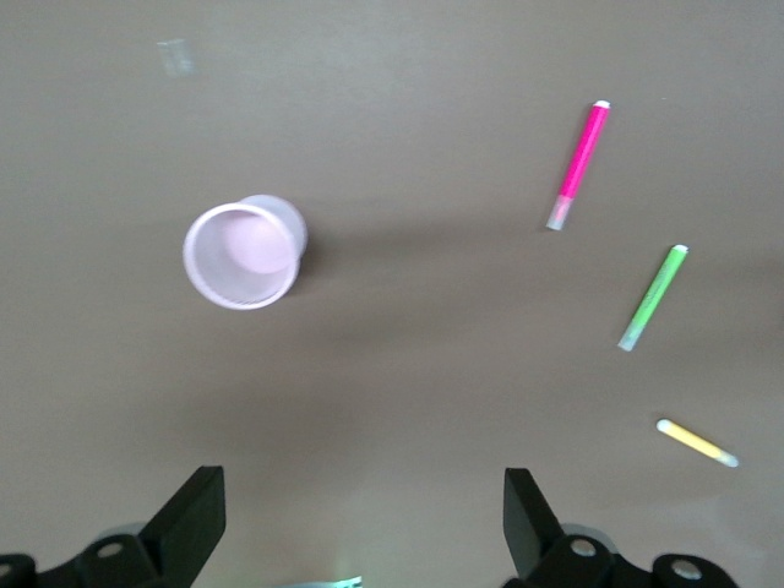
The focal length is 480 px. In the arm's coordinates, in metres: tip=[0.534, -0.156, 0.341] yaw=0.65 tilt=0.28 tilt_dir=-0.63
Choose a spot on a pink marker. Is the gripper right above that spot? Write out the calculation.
Pink marker: at (600, 110)
Going straight down, the gripper lands at: (357, 244)
Gap right in the picture ≈ 0.240 m
Gap up in the picture ≈ 0.126 m
Picture right, in the arm's axes = (cos(yaw), sin(yaw)) = (cos(0.65), sin(0.65)) = (0.796, 0.605)
Picture up, in the arm's axes = (-sin(yaw), cos(yaw)) = (-0.605, 0.796)
Move = gap right * picture right + gap up * picture up = 0.240 * (0.796, 0.605) + 0.126 * (-0.605, 0.796) = (0.115, 0.245) m
New position = tip + move = (0.534, -0.156) + (0.115, 0.245) = (0.649, 0.089) m
Length of the move = sqrt(0.115^2 + 0.245^2) = 0.271 m
Lined up (within 0.02 m)? 0.271 >= 0.02, so no
